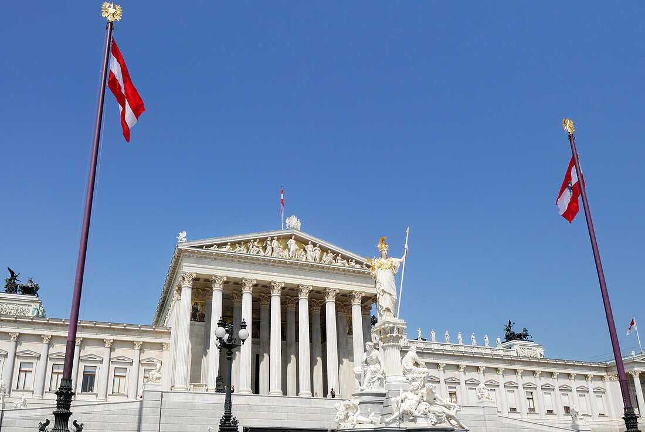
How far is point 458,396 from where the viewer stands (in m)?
60.1

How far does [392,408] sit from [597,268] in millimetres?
12716

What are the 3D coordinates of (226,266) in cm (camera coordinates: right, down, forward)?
(-826, 435, 4769)

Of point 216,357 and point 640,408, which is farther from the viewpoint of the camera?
point 640,408

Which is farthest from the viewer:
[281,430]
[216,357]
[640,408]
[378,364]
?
[640,408]

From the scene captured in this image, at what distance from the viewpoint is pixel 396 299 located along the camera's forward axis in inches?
821

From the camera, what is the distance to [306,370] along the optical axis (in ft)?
150

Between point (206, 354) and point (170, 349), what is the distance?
3.12 m

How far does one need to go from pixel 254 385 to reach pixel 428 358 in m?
19.2

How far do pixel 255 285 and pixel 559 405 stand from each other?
39137 millimetres

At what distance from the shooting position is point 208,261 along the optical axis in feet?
155

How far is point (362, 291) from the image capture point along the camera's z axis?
51250mm

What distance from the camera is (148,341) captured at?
5078 centimetres

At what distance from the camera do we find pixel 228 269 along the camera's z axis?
4762 cm

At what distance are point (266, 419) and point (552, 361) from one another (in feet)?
141

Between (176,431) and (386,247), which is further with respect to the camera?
(176,431)

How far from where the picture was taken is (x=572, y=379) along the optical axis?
2564 inches

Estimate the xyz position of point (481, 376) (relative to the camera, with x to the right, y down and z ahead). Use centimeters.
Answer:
(1772, 1782, 6159)

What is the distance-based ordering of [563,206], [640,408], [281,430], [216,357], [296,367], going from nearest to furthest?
[563,206] → [281,430] → [216,357] → [296,367] → [640,408]

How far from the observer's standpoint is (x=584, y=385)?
6569 cm

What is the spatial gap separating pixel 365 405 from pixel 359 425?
0.80 metres

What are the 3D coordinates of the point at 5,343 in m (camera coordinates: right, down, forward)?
(-26.59, 10.72, 46.41)
